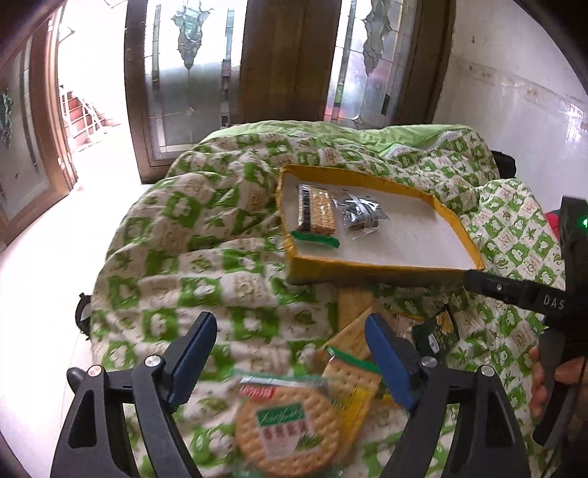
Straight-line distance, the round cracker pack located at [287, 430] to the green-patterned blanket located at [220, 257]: 179 mm.
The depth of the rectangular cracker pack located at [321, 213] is 279 mm.
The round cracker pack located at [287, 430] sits 119 mm from the camera.
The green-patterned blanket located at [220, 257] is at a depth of 234 mm.
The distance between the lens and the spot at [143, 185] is 1165 mm.
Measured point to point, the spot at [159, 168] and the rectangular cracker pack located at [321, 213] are 1225 mm apart.
